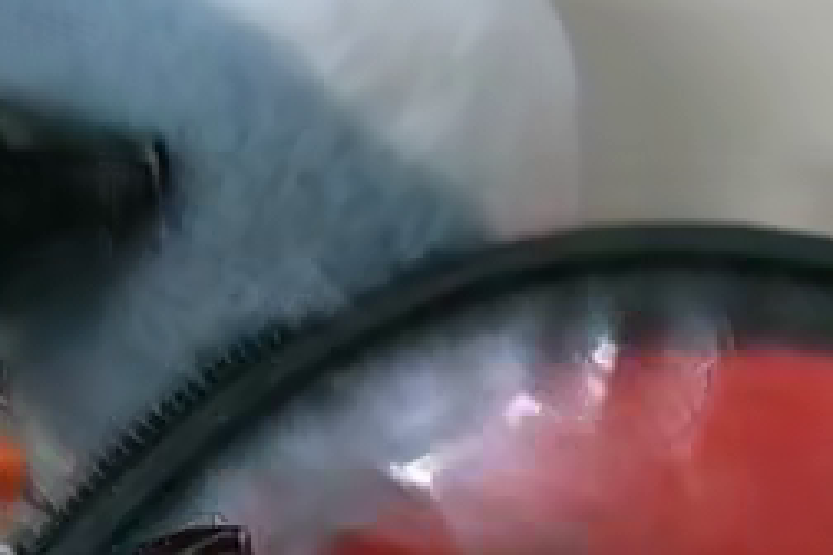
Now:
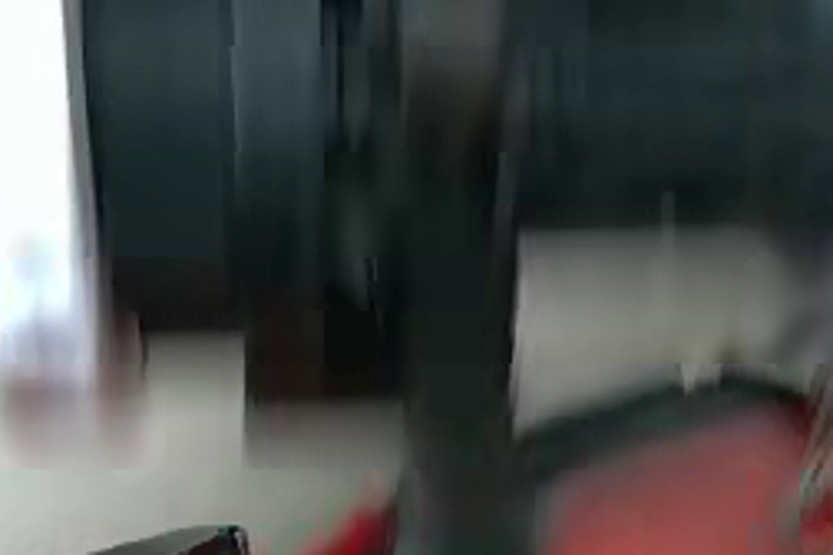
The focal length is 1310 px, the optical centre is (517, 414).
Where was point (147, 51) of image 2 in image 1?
out of view
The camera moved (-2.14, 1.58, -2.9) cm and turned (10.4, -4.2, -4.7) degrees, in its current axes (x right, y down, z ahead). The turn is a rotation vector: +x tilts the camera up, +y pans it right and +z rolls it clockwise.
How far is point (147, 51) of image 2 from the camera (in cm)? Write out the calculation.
Same point in image 1: out of view, so can't triangulate
Depth ≈ 10.4 cm
